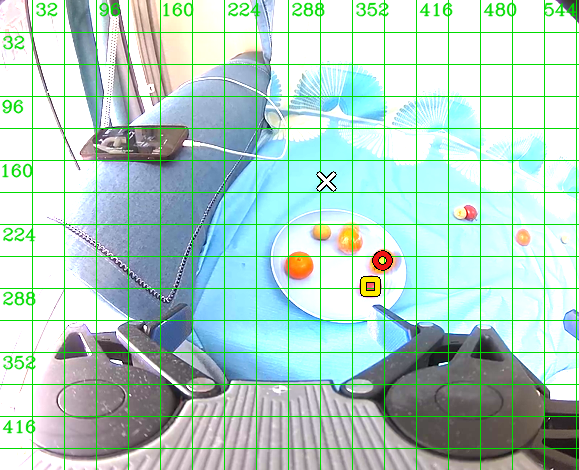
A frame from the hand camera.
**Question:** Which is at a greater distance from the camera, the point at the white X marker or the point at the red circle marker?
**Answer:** The point at the white X marker, I'd say.

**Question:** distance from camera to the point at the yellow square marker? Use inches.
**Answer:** Around 13 in.

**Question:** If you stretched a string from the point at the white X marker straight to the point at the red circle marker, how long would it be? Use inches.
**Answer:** Estimated: 8 in.

